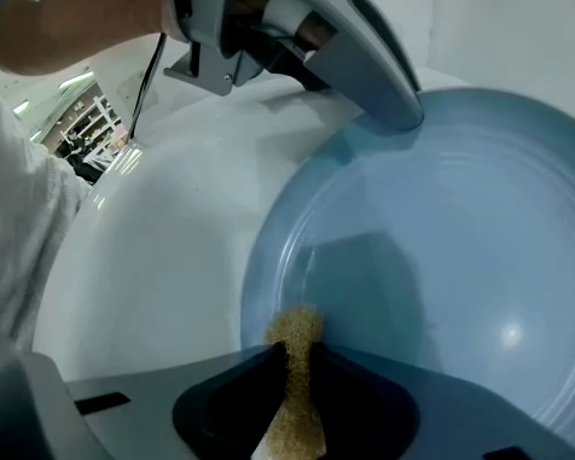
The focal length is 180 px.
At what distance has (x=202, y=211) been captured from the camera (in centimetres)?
13.5

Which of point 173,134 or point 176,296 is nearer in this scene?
point 176,296

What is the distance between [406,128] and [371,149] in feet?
0.085

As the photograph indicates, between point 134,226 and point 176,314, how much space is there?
9.7cm

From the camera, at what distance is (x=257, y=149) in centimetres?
14.4

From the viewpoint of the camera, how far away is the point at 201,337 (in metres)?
0.113

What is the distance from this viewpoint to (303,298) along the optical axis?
10.7 centimetres

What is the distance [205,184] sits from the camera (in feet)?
0.468

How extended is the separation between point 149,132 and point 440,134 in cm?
28.9

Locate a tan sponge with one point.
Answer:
(297, 421)

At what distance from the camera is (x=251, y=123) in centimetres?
15.3

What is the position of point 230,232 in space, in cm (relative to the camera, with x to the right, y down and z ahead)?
(-4.1, 0.1, 12.7)

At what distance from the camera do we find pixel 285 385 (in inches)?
3.45

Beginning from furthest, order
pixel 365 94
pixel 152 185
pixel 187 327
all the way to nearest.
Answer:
pixel 152 185 → pixel 187 327 → pixel 365 94

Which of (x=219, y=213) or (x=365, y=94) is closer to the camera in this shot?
(x=365, y=94)

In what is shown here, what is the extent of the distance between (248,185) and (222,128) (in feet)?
0.246

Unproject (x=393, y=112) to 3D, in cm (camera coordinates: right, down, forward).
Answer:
(5.9, -6.9, 8.8)

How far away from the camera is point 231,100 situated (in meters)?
0.164
